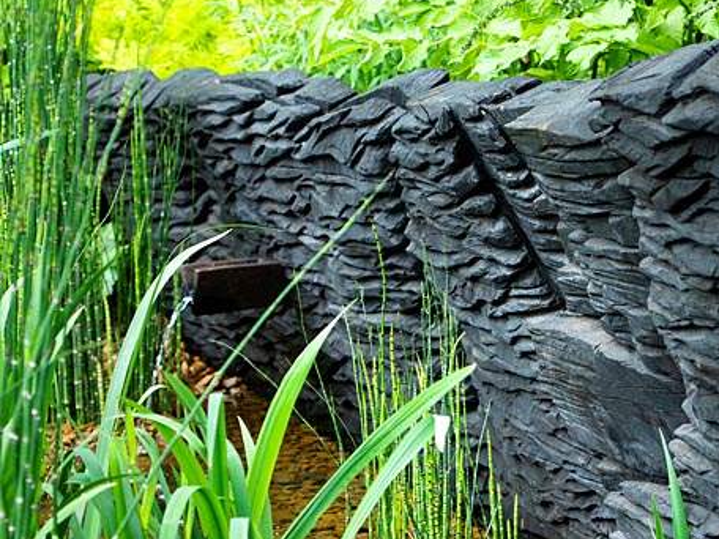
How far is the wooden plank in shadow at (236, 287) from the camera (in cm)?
428.9
